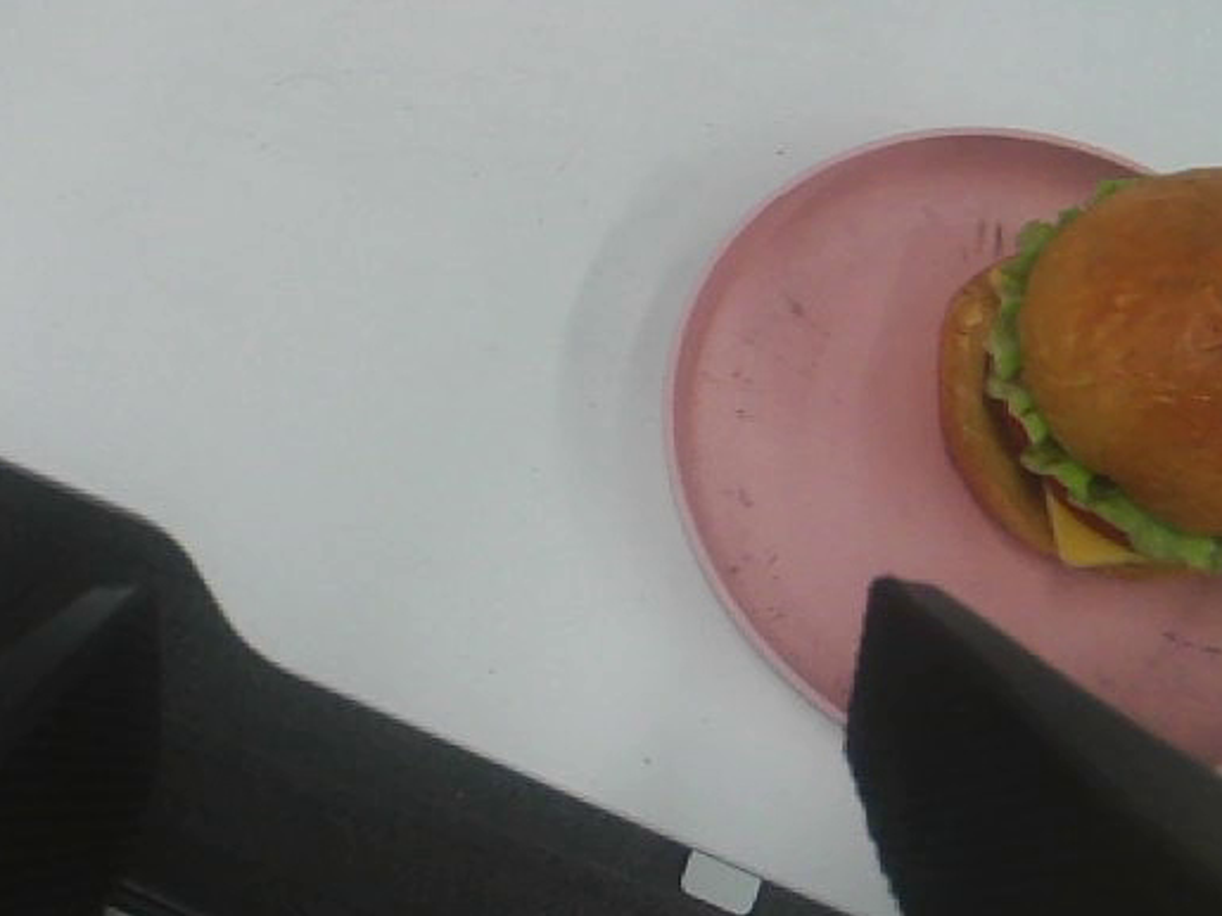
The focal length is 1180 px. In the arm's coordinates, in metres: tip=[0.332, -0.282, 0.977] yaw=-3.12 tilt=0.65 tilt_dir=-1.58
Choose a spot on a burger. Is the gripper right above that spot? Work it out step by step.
Burger: at (1125, 364)
Where the gripper would land: (470, 699)
Offset right in the image ≈ 0.164 m
Offset up in the image ≈ 0.079 m
Image right, in the arm's axes = (cos(yaw), sin(yaw)) = (cos(-3.12), sin(-3.12)) = (-1.000, -0.022)
Image up, in the arm's axes = (-sin(yaw), cos(yaw)) = (0.022, -1.000)
Move = offset right × image right + offset up × image up = 0.164 × (-1.000, -0.022) + 0.079 × (0.022, -1.000) = (-0.162, -0.083) m
Target = tip + move = (0.332, -0.282) + (-0.162, -0.083) = (0.170, -0.365) m
Distance to move = √((-0.162)² + (-0.083)²) = 0.182 m
Lined up (within 0.02 m)? 0.182 ≥ 0.02, so no
